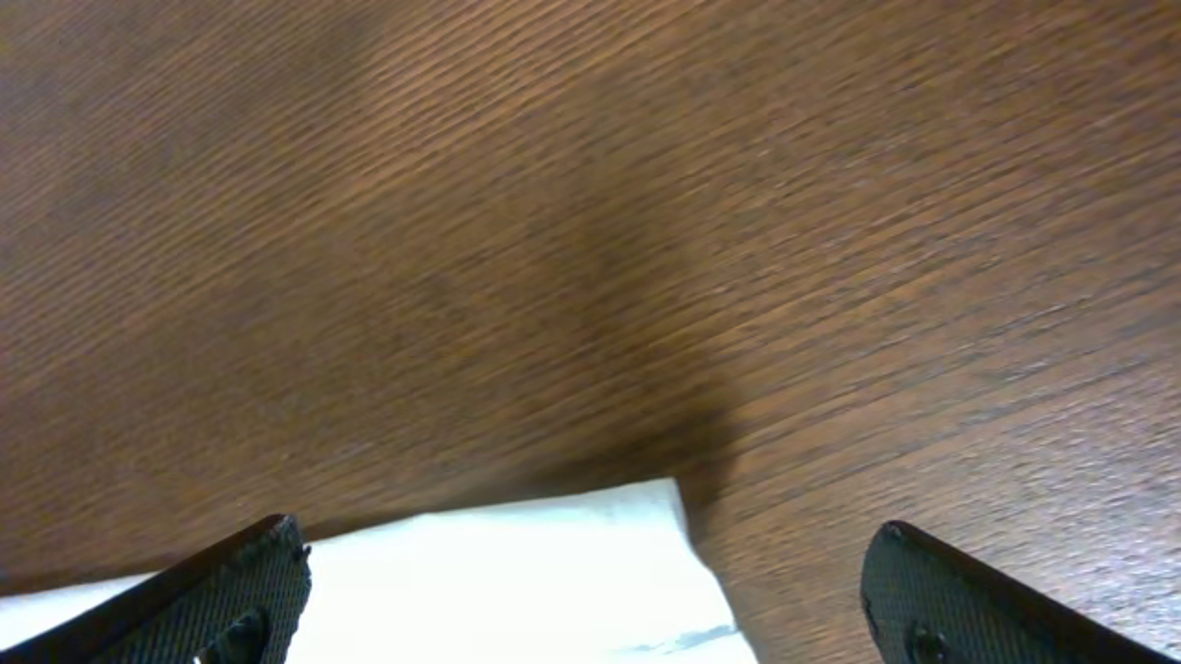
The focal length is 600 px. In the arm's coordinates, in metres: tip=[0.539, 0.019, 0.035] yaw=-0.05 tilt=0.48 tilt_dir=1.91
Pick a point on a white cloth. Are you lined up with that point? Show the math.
White cloth: at (556, 580)
Where the gripper would land: (621, 486)
Offset right in the picture: about -0.015 m
Offset up in the picture: about -0.023 m
Picture right, in the arm's axes = (cos(yaw), sin(yaw)) = (cos(-0.05), sin(-0.05)) = (0.999, -0.050)
Picture up, in the arm's axes = (-sin(yaw), cos(yaw)) = (0.050, 0.999)
Move = offset right * picture right + offset up * picture up = -0.015 * (0.999, -0.050) + (-0.023) * (0.050, 0.999) = (-0.016, -0.022) m
Target = tip + move = (0.539, 0.019) + (-0.016, -0.022) = (0.523, -0.003) m
Distance to move = sqrt((-0.016)^2 + (-0.022)^2) = 0.027 m
Lined up (within 0.02 m)? 0.027 >= 0.02, so no
